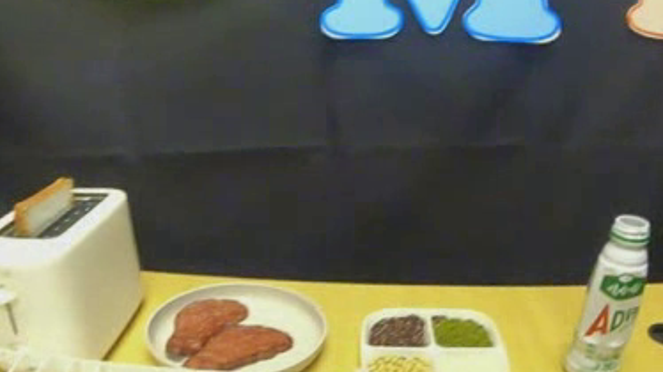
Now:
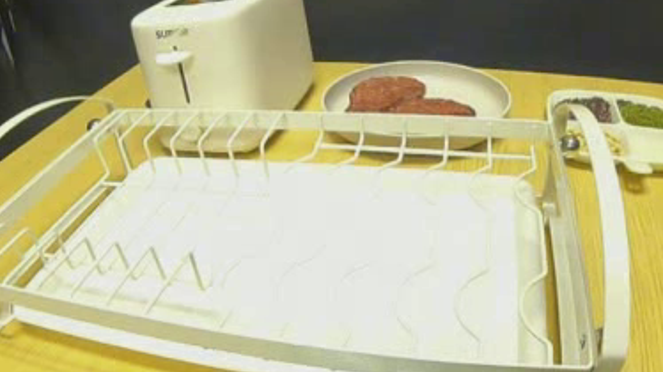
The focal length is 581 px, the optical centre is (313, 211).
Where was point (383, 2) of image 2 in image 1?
[215, 209]
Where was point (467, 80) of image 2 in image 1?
[287, 303]
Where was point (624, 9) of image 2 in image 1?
[448, 207]
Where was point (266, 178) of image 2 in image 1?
out of view
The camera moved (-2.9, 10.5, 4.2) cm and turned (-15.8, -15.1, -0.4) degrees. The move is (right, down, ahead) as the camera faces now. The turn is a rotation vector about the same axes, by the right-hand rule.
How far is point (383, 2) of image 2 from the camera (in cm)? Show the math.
Match in image 1: (215, 209)
Lens distortion: too large to triangulate
Estimated depth ≈ 79.5 cm
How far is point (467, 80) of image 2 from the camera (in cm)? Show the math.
Match in image 1: (287, 303)
Lens distortion: too large to triangulate
Estimated depth ≈ 64.4 cm
